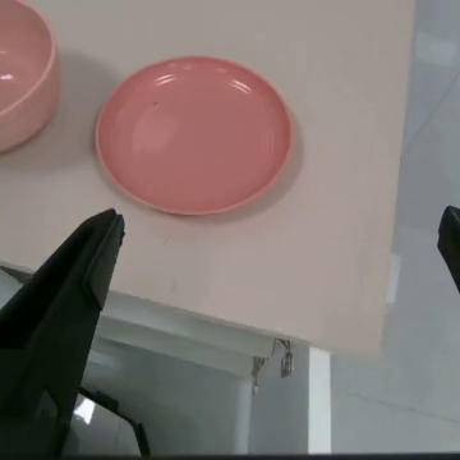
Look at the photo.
Does the pink plate near (x=194, y=127) measure wider than 24 centimeters across?

No.

